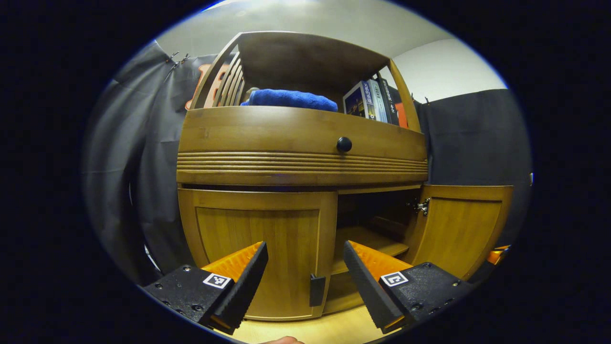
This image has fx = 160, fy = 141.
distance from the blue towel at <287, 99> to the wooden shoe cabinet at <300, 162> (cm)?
Approx. 13.5 centimeters
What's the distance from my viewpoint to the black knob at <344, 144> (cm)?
Approx. 22.4 centimeters
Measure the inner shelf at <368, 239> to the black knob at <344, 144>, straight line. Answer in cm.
Approx. 35.9 centimeters
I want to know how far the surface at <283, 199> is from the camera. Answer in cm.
Approx. 21.8 centimeters
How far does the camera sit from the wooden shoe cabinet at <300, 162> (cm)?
Approx. 21.8 centimeters
